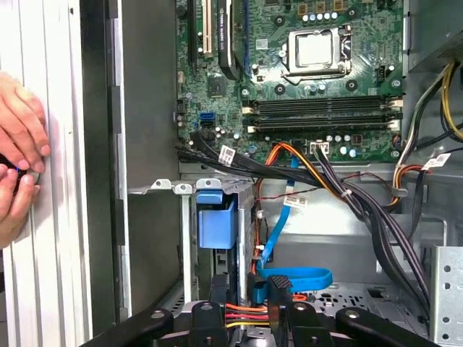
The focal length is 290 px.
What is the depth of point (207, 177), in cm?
34.6
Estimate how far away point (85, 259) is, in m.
0.404
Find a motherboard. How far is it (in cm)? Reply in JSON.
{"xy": [301, 72], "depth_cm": 31.0}
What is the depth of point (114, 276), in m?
0.195
